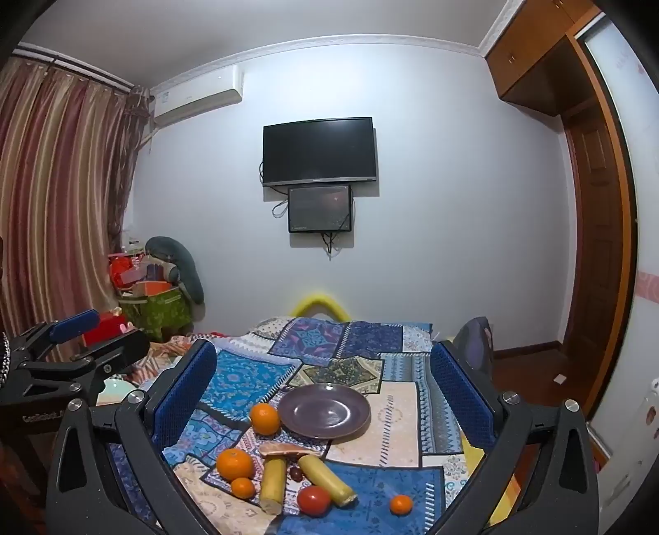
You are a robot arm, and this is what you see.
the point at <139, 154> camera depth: 173 cm
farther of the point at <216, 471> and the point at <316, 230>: the point at <316, 230>
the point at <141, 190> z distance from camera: 177 cm
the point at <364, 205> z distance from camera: 155 cm
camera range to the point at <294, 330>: 87 cm
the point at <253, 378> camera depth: 62 cm
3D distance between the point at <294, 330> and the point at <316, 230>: 81 cm
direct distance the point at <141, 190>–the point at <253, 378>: 209 cm
